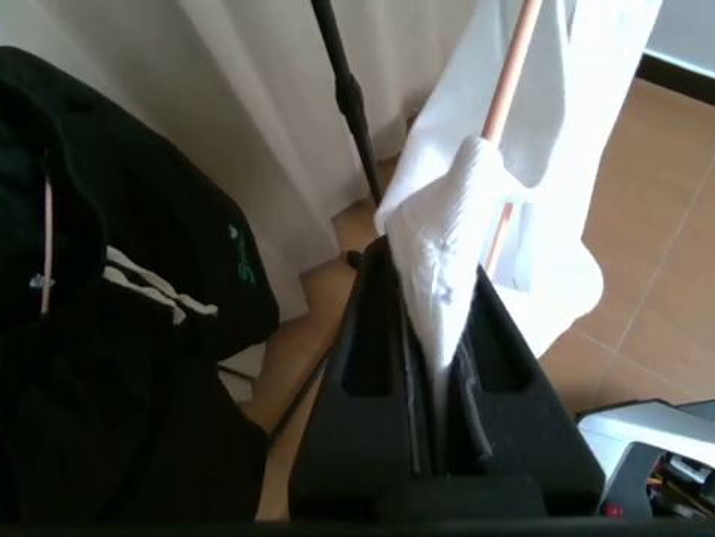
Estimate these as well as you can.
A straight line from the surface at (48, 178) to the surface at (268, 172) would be 59.7 centimeters long.
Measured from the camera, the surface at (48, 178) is 39.9 centimeters away.
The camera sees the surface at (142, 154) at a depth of 52.7 centimeters.
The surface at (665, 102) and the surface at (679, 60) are 12.4 centimeters apart.
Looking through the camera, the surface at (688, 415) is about 89.8 centimeters away.
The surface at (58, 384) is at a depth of 32.2 centimeters.
